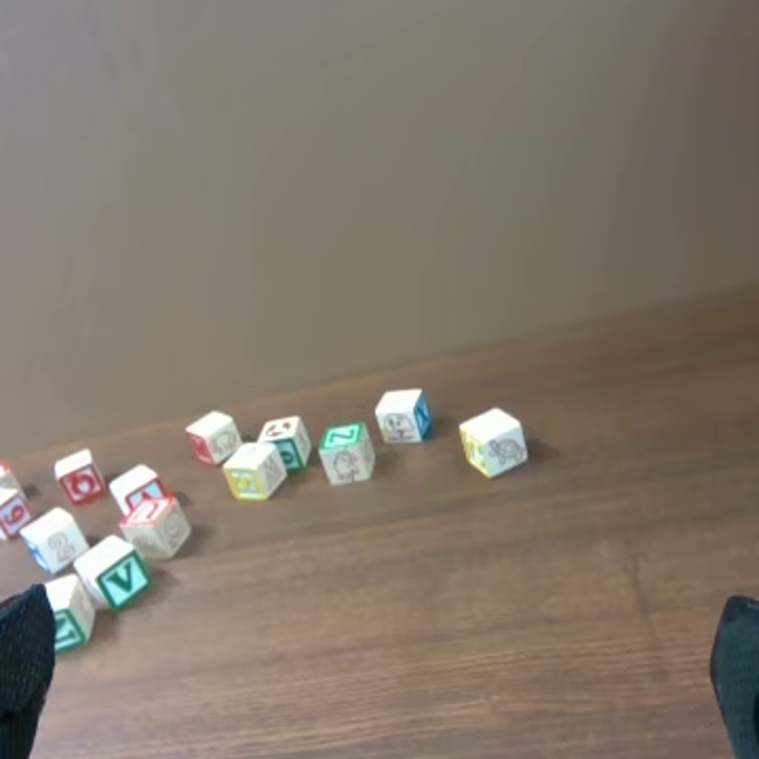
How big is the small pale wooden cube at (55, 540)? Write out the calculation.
Physical size ~ 3.7 cm
Opposite edges: (41, 518), (69, 562)
Apparent size = sqrt((69 - 41)**2 + (562 - 518)**2) = 52 px
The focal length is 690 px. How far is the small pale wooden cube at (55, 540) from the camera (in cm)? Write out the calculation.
Distance from the camera = focal length * physical size / apparent size = 690 * 3.7 / 52 = 49.1 cm
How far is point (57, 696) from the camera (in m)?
0.367
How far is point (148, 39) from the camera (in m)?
0.525
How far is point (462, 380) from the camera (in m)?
0.580
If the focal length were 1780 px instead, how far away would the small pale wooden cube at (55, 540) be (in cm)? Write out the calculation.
Distance from the camera = focal length * physical size / apparent size = 1780 * 3.7 / 52 = 126.7 cm
